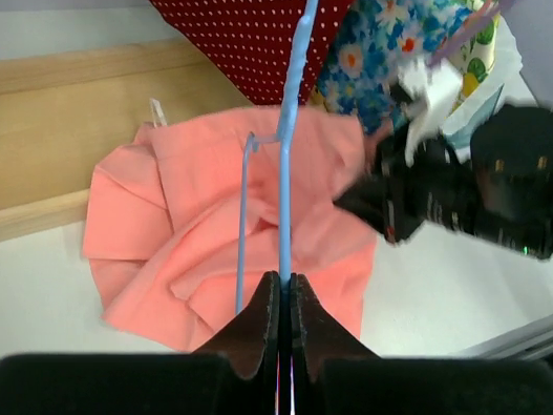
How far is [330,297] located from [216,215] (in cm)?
18.3

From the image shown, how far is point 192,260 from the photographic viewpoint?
511 mm

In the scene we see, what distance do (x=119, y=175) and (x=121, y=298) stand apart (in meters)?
0.152

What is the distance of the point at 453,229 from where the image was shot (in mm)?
330

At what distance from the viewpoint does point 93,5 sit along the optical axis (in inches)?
27.87

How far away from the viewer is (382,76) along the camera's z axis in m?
0.389

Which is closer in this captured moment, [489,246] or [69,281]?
[69,281]

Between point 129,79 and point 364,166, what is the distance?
432mm

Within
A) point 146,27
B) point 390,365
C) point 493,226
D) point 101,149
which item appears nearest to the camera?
point 390,365

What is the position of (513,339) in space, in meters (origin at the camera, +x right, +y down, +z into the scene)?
(0.357, 0.199, 0.590)

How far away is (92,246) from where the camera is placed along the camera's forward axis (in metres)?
0.521

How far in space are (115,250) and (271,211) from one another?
0.673 feet

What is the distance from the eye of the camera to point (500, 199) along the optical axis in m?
0.256

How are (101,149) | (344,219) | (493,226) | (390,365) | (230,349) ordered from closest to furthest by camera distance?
(390,365) → (230,349) → (493,226) → (344,219) → (101,149)

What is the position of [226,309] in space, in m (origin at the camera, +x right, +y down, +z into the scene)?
(-0.065, 0.132, 0.526)

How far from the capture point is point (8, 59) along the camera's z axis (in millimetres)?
581

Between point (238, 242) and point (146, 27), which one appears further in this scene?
point (146, 27)

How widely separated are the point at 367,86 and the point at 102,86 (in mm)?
432

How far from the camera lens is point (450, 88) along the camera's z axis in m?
0.304

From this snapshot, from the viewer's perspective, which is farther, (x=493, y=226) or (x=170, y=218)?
(x=170, y=218)

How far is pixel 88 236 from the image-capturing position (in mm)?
519

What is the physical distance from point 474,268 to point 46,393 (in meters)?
0.695

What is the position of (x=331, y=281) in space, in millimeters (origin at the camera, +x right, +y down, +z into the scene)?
(72, 98, 537)
